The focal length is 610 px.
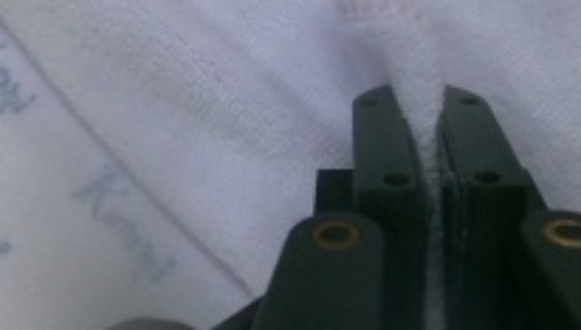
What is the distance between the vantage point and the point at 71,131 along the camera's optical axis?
0.136 m

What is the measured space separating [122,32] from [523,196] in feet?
0.323

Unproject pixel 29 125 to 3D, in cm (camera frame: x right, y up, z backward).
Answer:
(-5.6, 0.9, -14.0)

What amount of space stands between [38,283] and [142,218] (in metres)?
0.021

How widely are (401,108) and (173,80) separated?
0.175ft

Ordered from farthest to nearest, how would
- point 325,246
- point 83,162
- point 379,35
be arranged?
point 83,162 > point 379,35 > point 325,246

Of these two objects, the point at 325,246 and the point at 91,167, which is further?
the point at 91,167

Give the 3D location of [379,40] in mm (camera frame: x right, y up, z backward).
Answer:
(17, 23, -111)

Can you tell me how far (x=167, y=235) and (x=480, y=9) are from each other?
0.243ft

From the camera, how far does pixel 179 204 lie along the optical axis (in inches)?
4.64

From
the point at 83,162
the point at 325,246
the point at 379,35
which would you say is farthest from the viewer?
the point at 83,162

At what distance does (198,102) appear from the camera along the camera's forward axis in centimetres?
12.7

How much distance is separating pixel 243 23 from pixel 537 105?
6.5 centimetres

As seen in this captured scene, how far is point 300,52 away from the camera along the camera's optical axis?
0.412 feet

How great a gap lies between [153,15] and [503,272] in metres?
0.097

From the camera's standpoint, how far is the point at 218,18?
13.6 centimetres

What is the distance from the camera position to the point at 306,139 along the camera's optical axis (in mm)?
115

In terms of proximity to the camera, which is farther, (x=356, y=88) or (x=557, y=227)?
(x=356, y=88)

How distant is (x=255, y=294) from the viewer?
0.103 meters

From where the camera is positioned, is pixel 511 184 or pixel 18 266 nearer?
pixel 511 184

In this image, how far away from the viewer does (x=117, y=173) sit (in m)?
0.127

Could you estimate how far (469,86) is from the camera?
113 mm

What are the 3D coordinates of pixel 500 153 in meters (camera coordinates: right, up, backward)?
(0.029, 0.001, -0.082)
